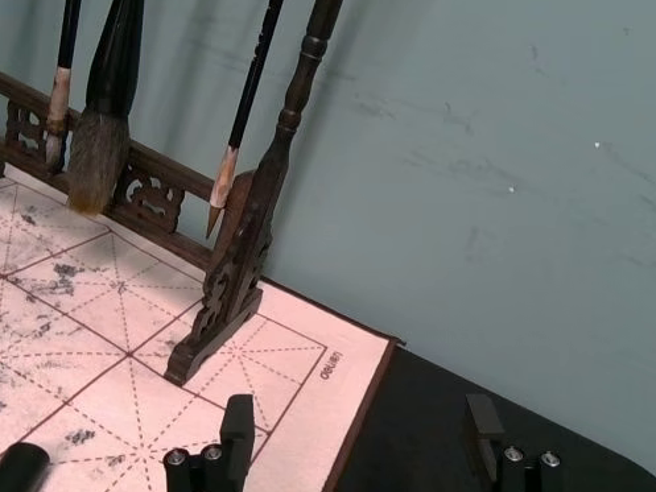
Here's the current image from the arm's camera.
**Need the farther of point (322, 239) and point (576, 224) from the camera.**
point (322, 239)

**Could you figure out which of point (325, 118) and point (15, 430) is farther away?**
point (325, 118)

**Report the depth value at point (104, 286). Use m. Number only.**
0.370

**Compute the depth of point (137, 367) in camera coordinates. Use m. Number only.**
0.318

